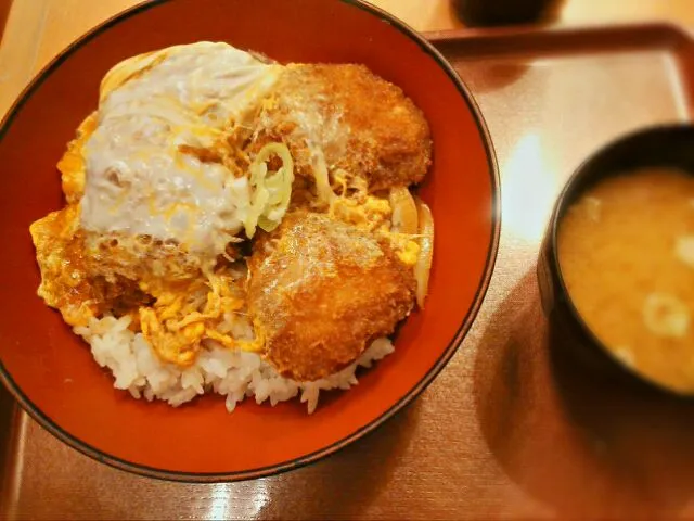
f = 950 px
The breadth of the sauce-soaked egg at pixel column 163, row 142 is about 5.4 cm.
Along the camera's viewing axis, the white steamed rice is 31.6 cm out.
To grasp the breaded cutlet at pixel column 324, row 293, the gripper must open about 4.9 cm.
